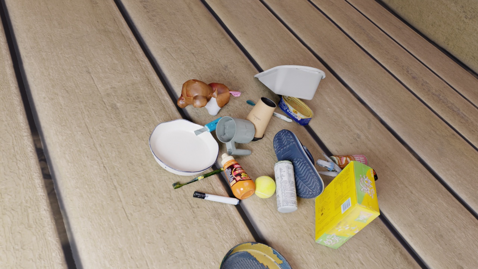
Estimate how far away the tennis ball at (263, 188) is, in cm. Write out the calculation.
Edge pixels: (265, 175), (265, 198)
True span parallel to the image plane ~ 6.7 cm
Span in pixels = 198 - 175 = 23 px
Focal length ~ 340 px
Distance = focal length * true span / span in pixels = 340 * 6.7 / 23 = 99.0 cm
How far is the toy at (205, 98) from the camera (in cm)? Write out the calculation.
Edge pixels: (184, 82), (239, 96)
True span parallel to the image plane ~ 19.5 cm
Span in pixels = sqrt((239 - 184)**2 + (96 - 82)**2) = 57 px
Distance = focal length * true span / span in pixels = 340 * 19.5 / 57 = 116.3 cm
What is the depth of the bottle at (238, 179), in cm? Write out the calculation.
Edge pixels: (225, 153), (244, 198)
True span parallel to the image plane ~ 14.5 cm
Span in pixels = sqrt((244 - 225)**2 + (198 - 153)**2) = 49 px
Distance = focal length * true span / span in pixels = 340 * 14.5 / 49 = 100.6 cm
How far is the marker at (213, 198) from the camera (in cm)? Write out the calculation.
Edge pixels: (193, 194), (239, 202)
True span parallel to the image plane ~ 12.9 cm
Span in pixels = sqrt((239 - 193)**2 + (202 - 194)**2) = 47 px
Distance = focal length * true span / span in pixels = 340 * 12.9 / 47 = 93.3 cm
